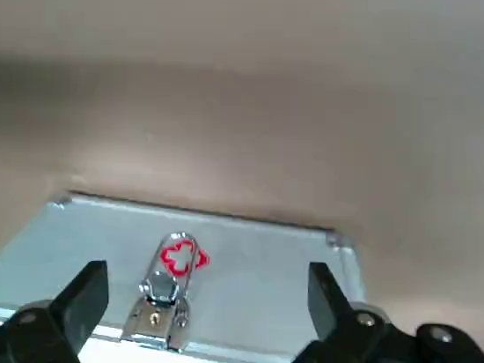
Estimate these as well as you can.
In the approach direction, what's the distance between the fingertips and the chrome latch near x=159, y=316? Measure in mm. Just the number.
18

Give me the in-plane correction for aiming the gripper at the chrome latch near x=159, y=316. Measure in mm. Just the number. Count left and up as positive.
28, -37

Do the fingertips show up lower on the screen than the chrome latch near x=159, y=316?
no

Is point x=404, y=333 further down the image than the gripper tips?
yes

